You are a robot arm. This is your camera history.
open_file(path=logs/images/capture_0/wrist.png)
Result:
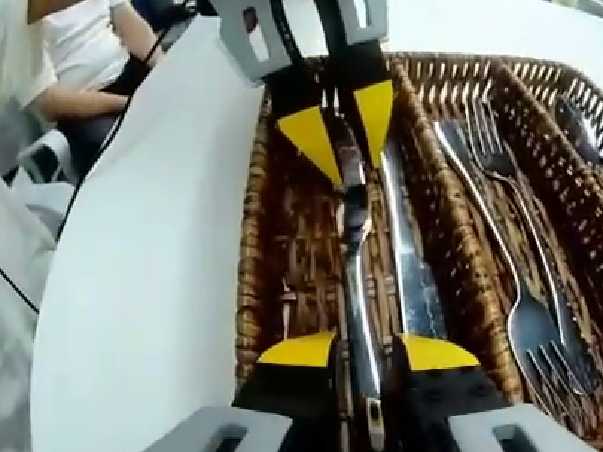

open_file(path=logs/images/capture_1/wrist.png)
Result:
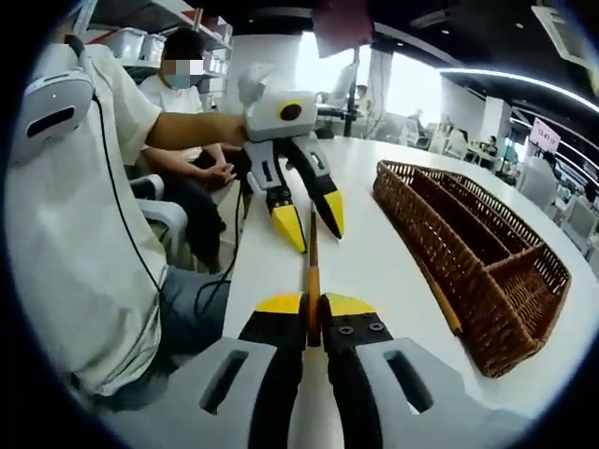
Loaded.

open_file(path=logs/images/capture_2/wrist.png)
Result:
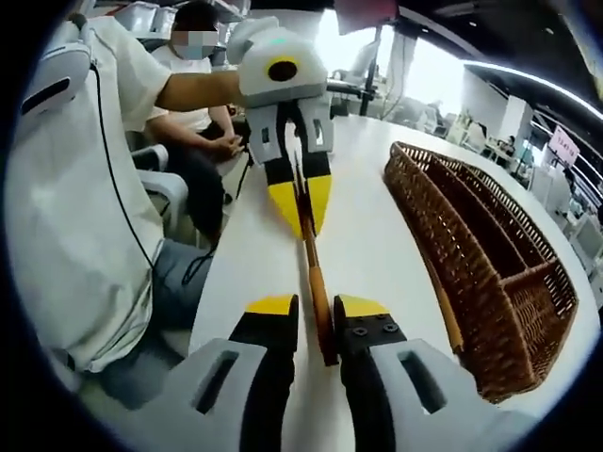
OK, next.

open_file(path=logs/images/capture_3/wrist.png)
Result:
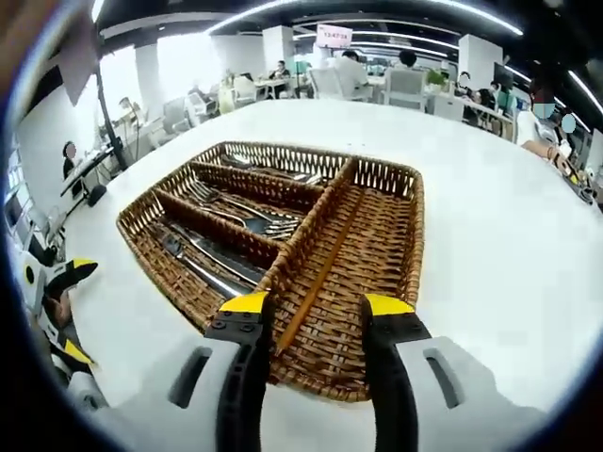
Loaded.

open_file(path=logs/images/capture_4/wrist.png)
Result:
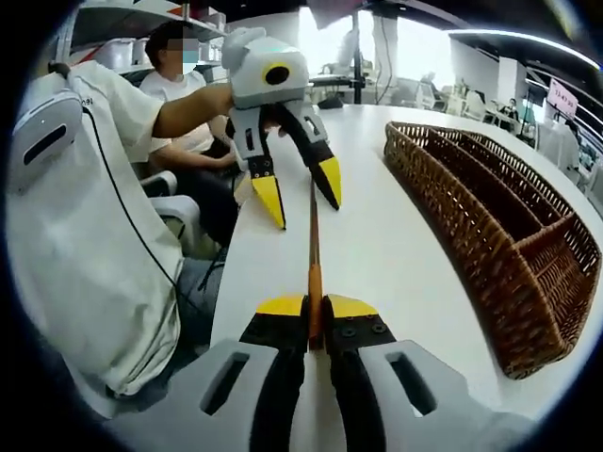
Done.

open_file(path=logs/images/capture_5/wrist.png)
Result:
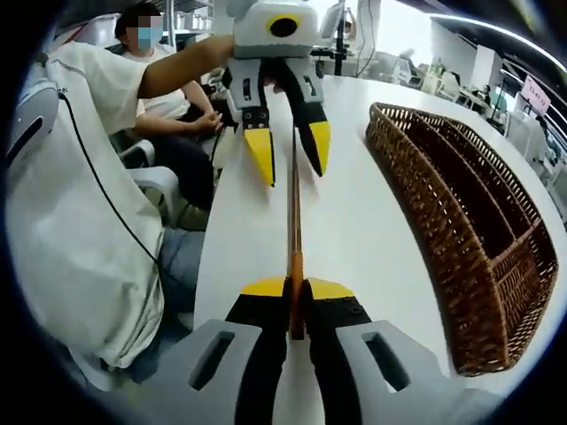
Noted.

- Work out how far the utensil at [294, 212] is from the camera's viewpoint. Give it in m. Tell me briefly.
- 0.158 m or so.
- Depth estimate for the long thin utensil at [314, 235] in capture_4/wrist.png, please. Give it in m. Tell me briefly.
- 0.162 m from the camera.
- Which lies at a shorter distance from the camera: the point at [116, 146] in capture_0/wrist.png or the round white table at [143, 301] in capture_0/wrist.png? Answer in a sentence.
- The round white table at [143, 301] in capture_0/wrist.png sits closer.
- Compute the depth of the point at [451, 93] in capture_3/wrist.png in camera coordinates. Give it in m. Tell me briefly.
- Roughly 1.803 m.
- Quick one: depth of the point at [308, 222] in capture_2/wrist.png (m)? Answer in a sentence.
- Its depth is about 0.167 m.
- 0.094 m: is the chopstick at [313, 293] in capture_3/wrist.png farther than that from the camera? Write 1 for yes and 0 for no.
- 1
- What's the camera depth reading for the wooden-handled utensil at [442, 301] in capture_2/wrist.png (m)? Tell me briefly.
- 0.124 m from the camera.
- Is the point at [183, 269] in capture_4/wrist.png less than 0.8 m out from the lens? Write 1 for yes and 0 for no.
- 1
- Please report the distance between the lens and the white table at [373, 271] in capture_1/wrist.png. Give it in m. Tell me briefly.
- Looks like 0.176 m.
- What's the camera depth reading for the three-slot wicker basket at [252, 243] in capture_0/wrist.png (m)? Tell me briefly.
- Close to 0.118 m.
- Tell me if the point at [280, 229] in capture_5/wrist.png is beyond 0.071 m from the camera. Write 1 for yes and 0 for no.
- 1
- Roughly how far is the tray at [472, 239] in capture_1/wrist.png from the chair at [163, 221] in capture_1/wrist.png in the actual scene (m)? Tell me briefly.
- ~0.610 m
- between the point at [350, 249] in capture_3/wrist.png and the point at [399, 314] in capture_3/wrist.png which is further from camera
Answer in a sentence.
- The point at [350, 249] in capture_3/wrist.png is the more distant one.
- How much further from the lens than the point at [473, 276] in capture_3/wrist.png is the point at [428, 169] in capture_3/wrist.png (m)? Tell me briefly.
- Around 0.178 m deeper.
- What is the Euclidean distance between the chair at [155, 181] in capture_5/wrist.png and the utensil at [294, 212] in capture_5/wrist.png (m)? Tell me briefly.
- About 0.411 m apart.
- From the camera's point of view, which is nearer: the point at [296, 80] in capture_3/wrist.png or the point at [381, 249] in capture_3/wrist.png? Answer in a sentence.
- The point at [381, 249] in capture_3/wrist.png is nearer the lens.
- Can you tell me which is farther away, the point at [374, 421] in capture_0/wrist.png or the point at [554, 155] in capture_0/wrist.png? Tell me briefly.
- the point at [554, 155] in capture_0/wrist.png
